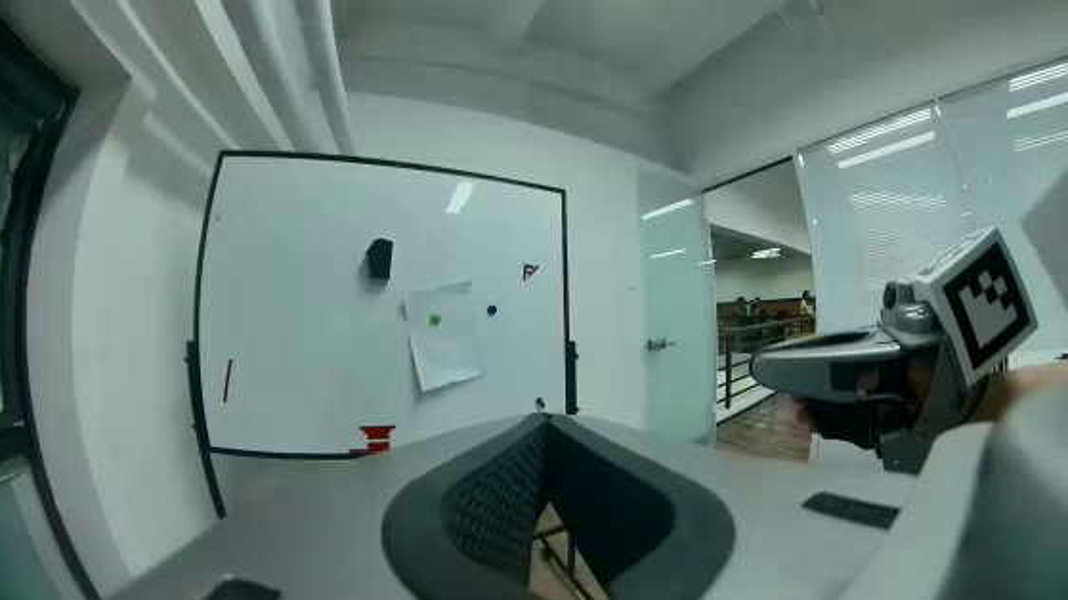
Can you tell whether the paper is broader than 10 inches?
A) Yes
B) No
B) No
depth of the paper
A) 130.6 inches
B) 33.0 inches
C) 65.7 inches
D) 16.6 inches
B) 33.0 inches
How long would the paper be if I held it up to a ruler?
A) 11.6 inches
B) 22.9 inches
A) 11.6 inches
